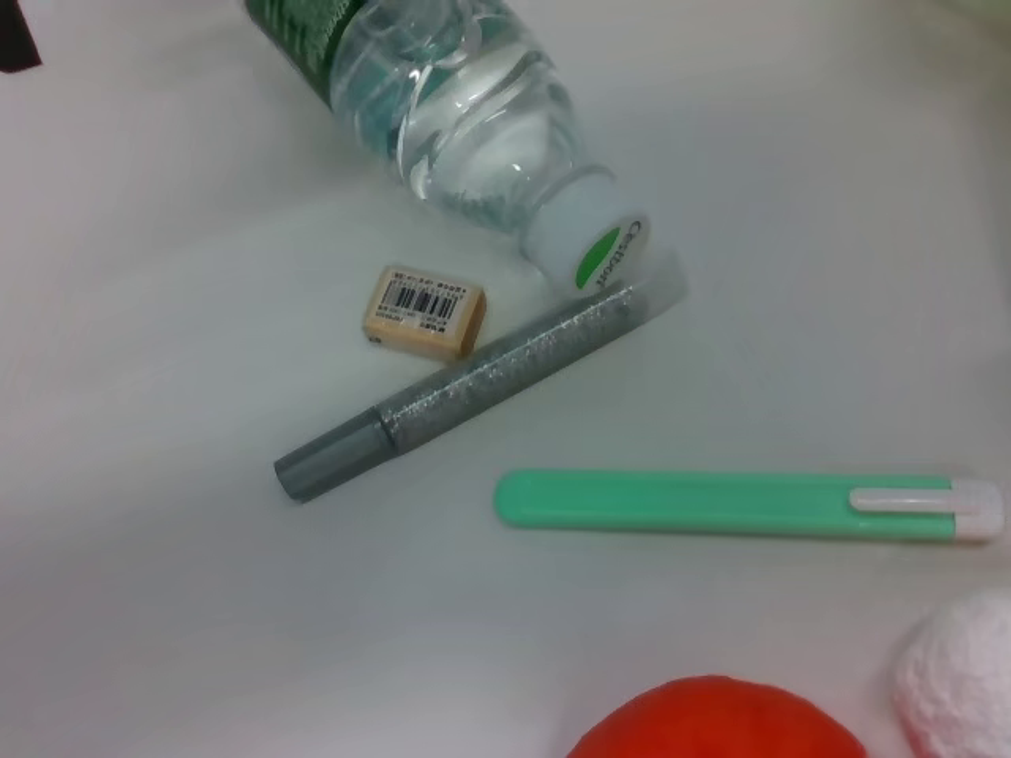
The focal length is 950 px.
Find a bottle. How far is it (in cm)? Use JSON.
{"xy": [444, 86], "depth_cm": 26.1}
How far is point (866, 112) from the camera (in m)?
0.302
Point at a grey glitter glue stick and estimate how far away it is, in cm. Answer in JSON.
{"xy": [422, 411], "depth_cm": 26.5}
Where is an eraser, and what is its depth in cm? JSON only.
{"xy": [422, 315], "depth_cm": 27.8}
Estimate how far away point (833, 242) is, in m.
0.284
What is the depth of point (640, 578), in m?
0.249
